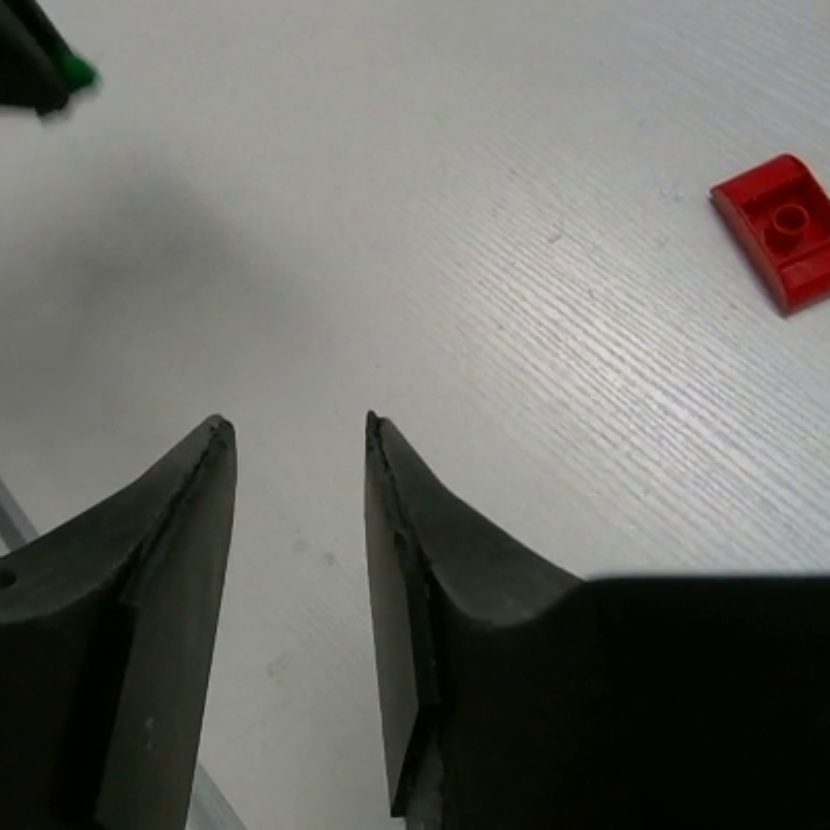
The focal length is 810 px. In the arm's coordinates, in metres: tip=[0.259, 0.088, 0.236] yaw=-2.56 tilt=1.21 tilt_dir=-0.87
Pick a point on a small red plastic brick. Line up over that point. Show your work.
Small red plastic brick: pixel (808, 257)
Going straight down, the gripper lands at: (467, 534)
Error right in the image ≈ 0.145 m
Error up in the image ≈ 0.104 m
Image right, in the arm's axes = (cos(yaw), sin(yaw)) = (cos(-2.56), sin(-2.56)) = (-0.836, -0.549)
Image up, in the arm's axes = (-sin(yaw), cos(yaw)) = (0.549, -0.836)
Move = error right × image right + error up × image up = 0.145 × (-0.836, -0.549) + 0.104 × (0.549, -0.836) = (-0.064, -0.167) m
Target = tip + move = (0.259, 0.088) + (-0.064, -0.167) = (0.195, -0.079) m
Distance to move = √((-0.064)² + (-0.167)²) = 0.179 m
Lined up before moving (within 0.02 m)? 0.179 ≥ 0.02, so no
